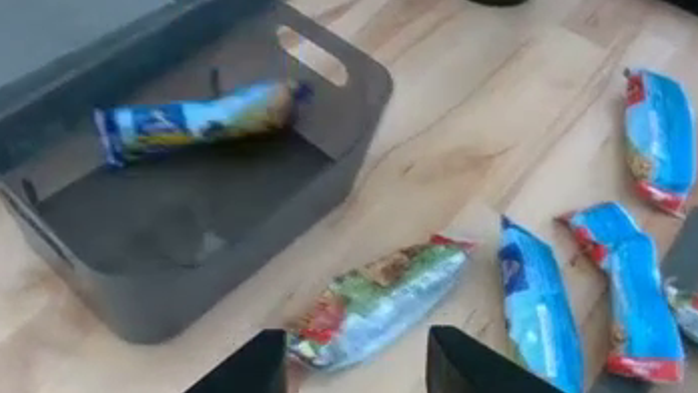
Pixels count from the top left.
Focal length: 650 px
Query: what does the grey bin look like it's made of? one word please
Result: plastic
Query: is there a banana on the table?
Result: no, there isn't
Query: Estimate the real-world distance between the spot at pixel 636,169 and the point at 374,299.
Result: roughly 22.1 cm
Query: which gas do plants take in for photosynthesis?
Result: carbon dioxide
Query: How far does the camera sit from the spot at pixel 71,129?
Result: It's 36.5 cm away.
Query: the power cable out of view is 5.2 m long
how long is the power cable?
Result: 5.2 m
Query: How far into the scene is the point at 374,299, counting from the camera?
Result: Looks like 34.6 cm.
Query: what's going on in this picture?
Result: a gripper's dark fingers are near a shiny green, red and silver packet on a wooden surface, with several blue packets around and another one in a grey bin.
